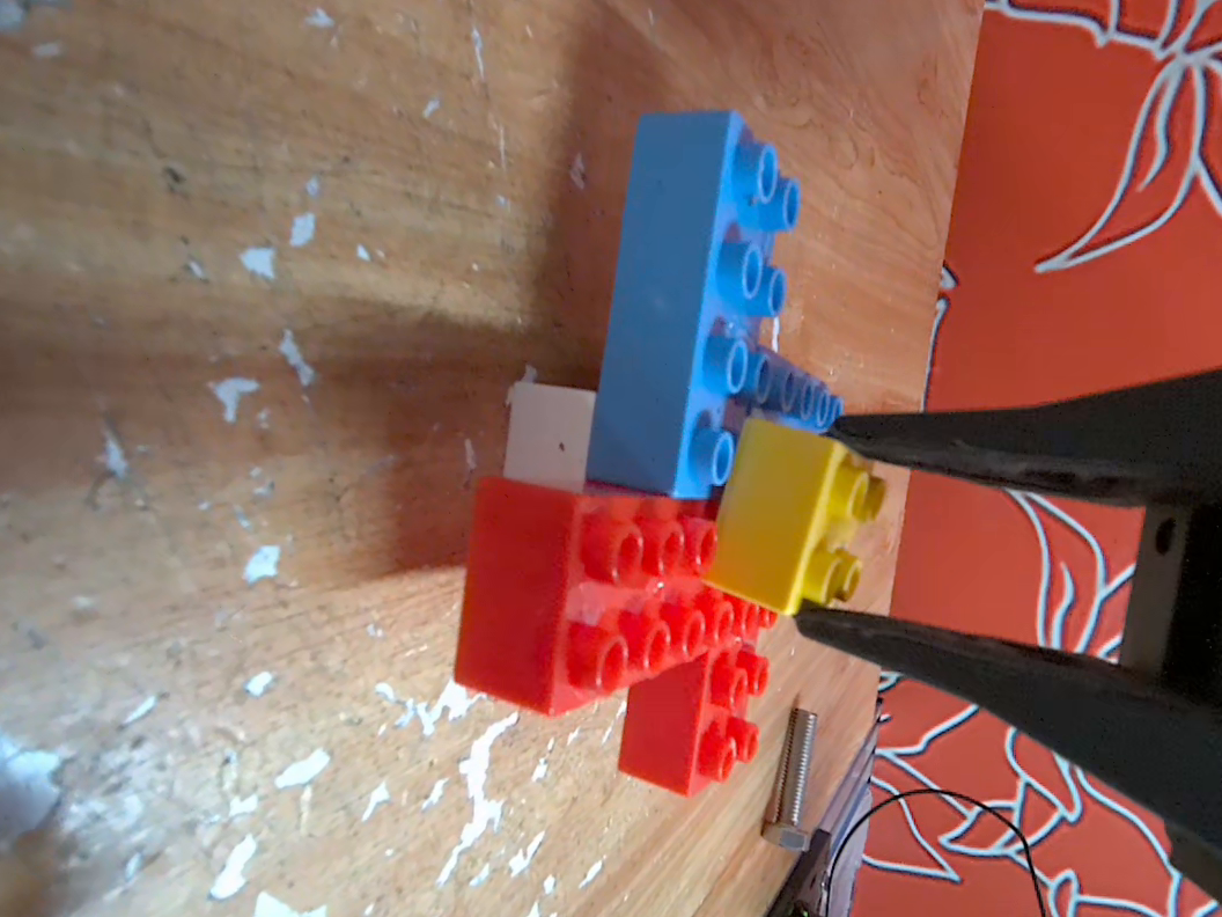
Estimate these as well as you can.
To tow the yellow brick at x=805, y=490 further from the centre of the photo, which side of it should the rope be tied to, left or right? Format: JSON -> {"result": "right"}
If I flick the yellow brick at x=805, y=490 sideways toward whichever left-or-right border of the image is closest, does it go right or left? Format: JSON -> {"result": "right"}
